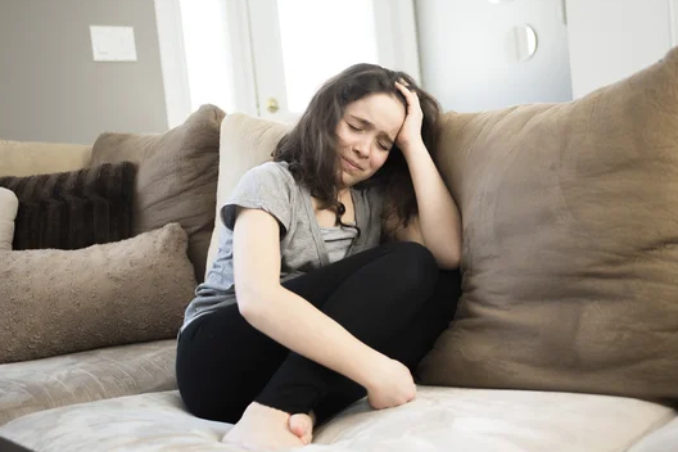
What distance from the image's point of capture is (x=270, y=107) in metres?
3.49

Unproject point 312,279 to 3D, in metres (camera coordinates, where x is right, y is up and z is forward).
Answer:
(-0.04, -0.08, 1.20)

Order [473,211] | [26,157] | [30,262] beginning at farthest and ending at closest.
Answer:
[26,157] → [30,262] → [473,211]

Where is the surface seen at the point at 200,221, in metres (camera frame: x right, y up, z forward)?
(-0.34, 0.01, 1.84)

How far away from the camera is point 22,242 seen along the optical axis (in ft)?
6.03

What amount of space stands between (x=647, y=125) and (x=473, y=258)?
1.12 ft

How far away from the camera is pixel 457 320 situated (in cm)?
122

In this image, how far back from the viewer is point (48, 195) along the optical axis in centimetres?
190

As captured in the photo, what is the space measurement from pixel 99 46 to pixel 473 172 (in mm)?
2029

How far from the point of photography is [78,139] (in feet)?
9.17

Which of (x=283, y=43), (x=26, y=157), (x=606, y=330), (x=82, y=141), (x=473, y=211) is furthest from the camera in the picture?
(x=283, y=43)

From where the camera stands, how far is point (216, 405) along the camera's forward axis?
3.92 ft

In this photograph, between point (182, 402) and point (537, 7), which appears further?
point (537, 7)

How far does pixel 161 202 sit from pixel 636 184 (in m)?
1.22

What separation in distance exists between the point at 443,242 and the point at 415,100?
272 mm

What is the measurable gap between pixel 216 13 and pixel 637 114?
2.70 m

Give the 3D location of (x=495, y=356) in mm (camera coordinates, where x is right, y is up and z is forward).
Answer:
(234, -195, 1127)

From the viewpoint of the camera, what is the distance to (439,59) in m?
3.96

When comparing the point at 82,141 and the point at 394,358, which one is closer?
the point at 394,358

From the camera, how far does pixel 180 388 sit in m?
1.26

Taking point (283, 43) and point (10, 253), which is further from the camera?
point (283, 43)

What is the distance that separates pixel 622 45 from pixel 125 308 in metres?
2.00

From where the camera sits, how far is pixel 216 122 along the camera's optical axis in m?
1.90
